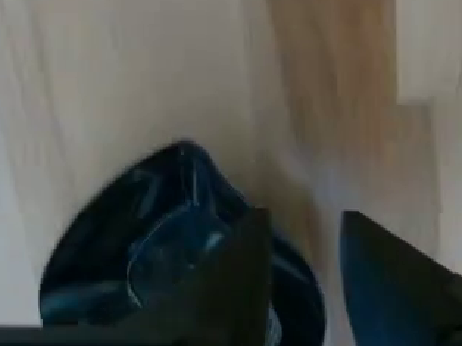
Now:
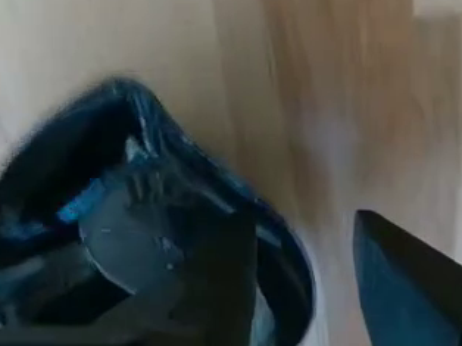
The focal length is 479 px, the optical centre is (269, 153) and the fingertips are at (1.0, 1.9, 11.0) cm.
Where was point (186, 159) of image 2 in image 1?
[226, 203]
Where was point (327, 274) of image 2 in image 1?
[332, 309]
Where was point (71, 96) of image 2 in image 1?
[135, 160]
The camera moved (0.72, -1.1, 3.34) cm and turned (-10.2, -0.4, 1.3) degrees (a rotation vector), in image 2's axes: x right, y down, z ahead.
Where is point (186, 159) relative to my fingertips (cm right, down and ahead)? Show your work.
Match in image 1: (226, 203)
Lens distortion: small
With the camera's turn undone = (226, 203) rotated by (10.2, 0.4, -1.3) degrees = (230, 118)
Parallax in x = 230 - 186 = 44 px
Pixels from centre = 230 - 269 = -39 px
Depth = (focal length * move right - pixels from centre * move ahead) / parallax = (479 * 0.72 - (-39) * 3.34) / 44 = (344.88 - (-130.26)) / 44 = 475.14 / 44 = 10.8 cm
Right of the camera = (x - centre x) * depth / focal length = (186 - 269) * 10.8 / 479 = -1.9 cm
Down from the camera = (y - centre y) * depth / focal length = (159 - 153) * 10.8 / 479 = 0.1 cm
From the fingertips = (right, down, depth) - fingertips = (-1.9, 0.1, 10.8) - (1.0, 1.9, 11.0) = (-2.9, -1.8, -0.2) cm
Would the fingertips close on that exact spot? maybe
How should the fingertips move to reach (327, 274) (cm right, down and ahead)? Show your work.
Match in image 1: (332, 309)
Lens distortion: small
With the camera's turn undone = (332, 309) rotated by (10.2, 0.4, -1.3) degrees = (335, 218)
Parallax in y = 218 - 274 = -56 px
Pixels from centre = 218 - 153 = 65 px
Depth = (focal length * move down - pixels from centre * move ahead) / parallax = (479 * (-1.1) - 65 * 3.34) / (-56) = (-526.9 - 217.1) / (-56) = -744 / (-56) = 13.3 cm
Right of the camera = (x - centre x) * depth / focal length = (327 - 269) * 13.3 / 479 = 1.6 cm
Down from the camera = (y - centre y) * depth / focal length = (274 - 153) * 13.3 / 479 = 3.4 cm
From the fingertips = (right, down, depth) - fingertips = (1.6, 3.4, 13.3) - (1.0, 1.9, 11.0) = (0.6, 1.5, 2.3) cm
Would the fingertips close on that exact spot? no
